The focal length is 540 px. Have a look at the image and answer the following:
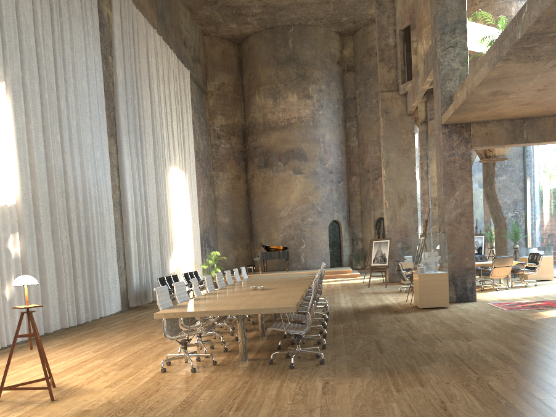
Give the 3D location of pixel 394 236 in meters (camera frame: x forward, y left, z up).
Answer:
(18.70, -4.03, -0.98)

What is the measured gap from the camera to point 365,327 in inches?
348

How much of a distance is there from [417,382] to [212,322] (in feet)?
9.88

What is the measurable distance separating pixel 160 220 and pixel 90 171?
4.81 meters

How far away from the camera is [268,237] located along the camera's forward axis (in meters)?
26.1

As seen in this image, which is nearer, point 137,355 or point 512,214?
point 137,355

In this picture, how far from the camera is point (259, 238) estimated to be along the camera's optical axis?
87.2 ft

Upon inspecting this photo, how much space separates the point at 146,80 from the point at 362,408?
14656 millimetres

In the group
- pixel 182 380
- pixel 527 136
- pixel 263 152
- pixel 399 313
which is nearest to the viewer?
pixel 182 380

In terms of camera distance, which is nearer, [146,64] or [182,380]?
[182,380]

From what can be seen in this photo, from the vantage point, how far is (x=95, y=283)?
11971 millimetres

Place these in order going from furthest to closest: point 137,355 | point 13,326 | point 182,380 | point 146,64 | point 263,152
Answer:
point 263,152 → point 146,64 → point 13,326 → point 137,355 → point 182,380

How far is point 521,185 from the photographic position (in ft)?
58.8

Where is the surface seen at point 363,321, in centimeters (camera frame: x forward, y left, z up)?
(966, -157, -204)

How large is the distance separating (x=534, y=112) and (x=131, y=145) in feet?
33.0

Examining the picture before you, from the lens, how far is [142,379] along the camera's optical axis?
6.01 metres

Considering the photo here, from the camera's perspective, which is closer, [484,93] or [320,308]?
[484,93]

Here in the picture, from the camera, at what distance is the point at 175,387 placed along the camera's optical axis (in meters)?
5.54

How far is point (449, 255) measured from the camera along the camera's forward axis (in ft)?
38.5

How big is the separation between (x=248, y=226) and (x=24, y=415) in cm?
2265

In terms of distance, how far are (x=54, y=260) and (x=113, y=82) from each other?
611cm

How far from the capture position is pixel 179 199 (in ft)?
63.5

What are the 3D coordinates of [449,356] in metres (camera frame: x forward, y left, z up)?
(6.29, -2.05, -1.76)
